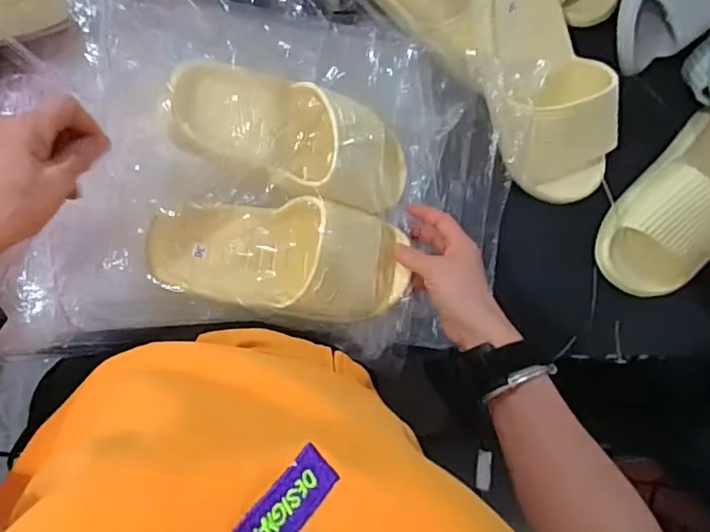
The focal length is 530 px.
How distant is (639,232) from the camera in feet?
2.019

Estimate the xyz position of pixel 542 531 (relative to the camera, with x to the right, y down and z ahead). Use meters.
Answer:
(0.118, 0.176, 0.402)

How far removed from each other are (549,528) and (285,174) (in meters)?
0.311

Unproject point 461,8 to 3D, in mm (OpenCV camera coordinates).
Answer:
(101, -258, 542)

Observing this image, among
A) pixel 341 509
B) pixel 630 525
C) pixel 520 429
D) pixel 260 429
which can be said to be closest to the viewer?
pixel 341 509

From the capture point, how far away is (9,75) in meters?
0.423

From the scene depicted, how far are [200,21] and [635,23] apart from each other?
45.3cm

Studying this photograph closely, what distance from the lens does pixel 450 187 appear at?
572 mm

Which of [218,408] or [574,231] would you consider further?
[574,231]

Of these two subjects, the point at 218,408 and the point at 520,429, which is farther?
the point at 520,429

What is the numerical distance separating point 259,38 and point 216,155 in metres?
0.137

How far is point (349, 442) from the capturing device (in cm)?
21.0

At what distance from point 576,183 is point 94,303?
50.2 cm

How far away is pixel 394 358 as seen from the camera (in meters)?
0.501

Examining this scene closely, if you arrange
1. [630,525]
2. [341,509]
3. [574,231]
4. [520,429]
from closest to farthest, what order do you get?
[341,509]
[630,525]
[520,429]
[574,231]

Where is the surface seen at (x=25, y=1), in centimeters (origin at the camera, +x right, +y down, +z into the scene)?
(-28.6, -23.1, 39.9)

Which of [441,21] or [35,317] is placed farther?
[441,21]

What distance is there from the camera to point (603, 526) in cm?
38.1

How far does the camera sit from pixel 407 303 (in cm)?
50.8

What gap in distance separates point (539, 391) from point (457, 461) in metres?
0.109

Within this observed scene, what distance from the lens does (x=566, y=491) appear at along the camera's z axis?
0.395 m

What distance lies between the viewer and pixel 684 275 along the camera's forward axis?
0.634 m

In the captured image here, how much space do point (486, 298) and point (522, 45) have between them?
261 mm
